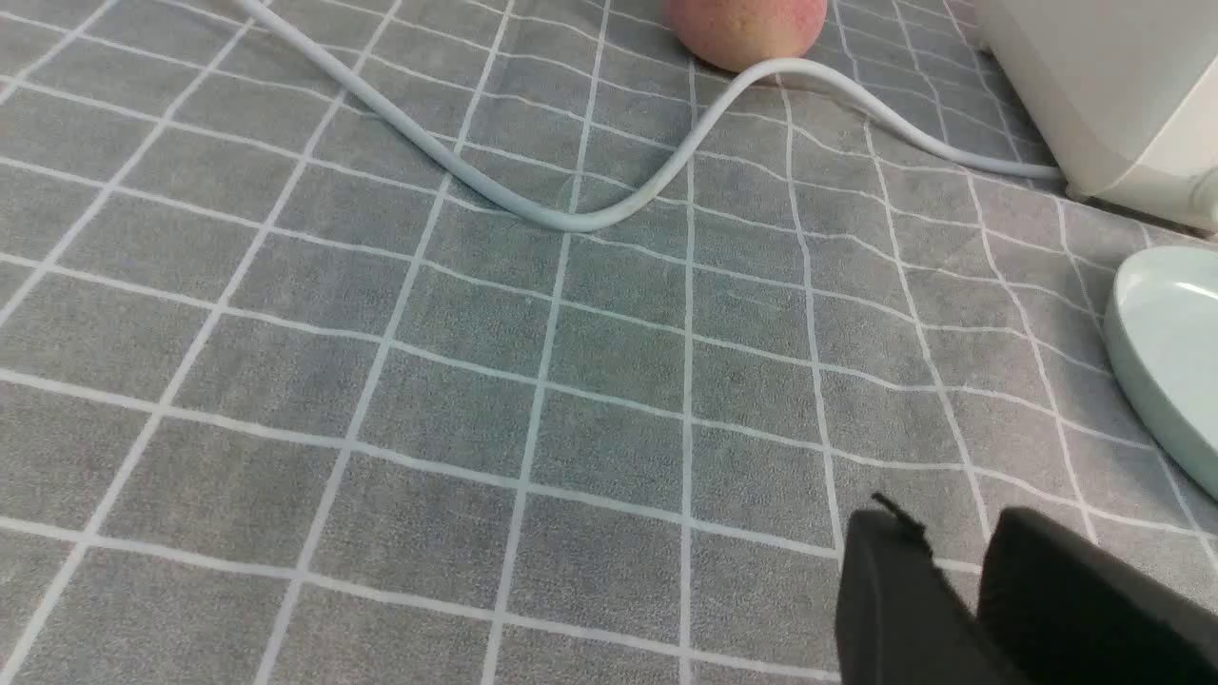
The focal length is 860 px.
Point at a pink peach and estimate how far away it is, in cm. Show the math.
Location: (737, 31)
Opposite edges: (677, 35), (817, 35)
Apparent span = 817 - 677 = 140 px
Real span ≈ 6.5 cm
Depth = focal length · real span / apparent span = 860 · 6.5 / 140 = 39.9 cm
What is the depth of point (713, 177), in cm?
35.4
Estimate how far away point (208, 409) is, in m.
0.211
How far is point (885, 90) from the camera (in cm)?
45.8
